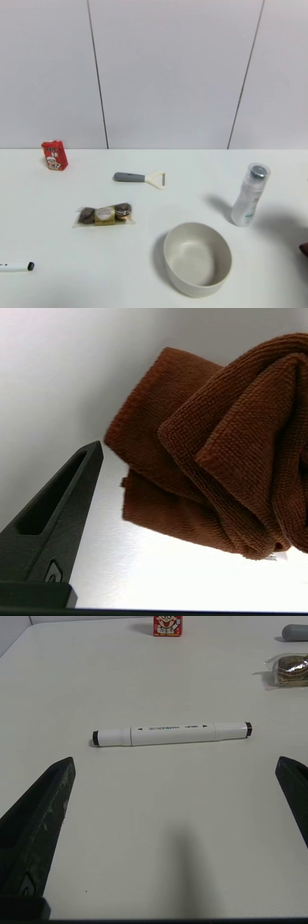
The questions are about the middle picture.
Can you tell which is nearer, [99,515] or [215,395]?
[215,395]

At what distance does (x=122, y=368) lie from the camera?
14.9 centimetres

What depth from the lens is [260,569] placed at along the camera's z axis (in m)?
0.185

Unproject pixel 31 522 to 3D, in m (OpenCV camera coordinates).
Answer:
(-0.037, 0.018, 0.089)

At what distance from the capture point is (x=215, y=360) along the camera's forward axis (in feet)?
0.482

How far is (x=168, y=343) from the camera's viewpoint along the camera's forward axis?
0.145 meters

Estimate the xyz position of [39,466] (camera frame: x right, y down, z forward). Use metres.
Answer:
(-0.064, 0.003, 0.165)

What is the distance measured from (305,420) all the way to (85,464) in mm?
82

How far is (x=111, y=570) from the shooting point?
0.185 metres

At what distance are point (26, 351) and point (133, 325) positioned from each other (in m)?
0.056

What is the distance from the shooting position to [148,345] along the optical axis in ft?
0.478

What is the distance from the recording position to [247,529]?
10.3cm

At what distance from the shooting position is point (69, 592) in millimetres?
65

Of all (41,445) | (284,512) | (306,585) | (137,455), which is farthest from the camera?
(306,585)

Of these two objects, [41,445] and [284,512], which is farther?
[41,445]

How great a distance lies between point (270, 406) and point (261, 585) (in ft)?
0.497

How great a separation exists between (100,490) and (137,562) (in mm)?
55

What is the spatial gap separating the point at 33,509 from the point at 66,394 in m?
0.081

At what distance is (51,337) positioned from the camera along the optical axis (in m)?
0.146

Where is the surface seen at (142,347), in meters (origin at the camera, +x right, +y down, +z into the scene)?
(-0.005, -0.059, 0.146)

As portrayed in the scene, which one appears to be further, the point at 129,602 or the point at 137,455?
the point at 129,602

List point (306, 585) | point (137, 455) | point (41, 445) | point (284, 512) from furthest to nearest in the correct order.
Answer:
point (306, 585) → point (41, 445) → point (137, 455) → point (284, 512)

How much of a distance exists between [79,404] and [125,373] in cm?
3.0
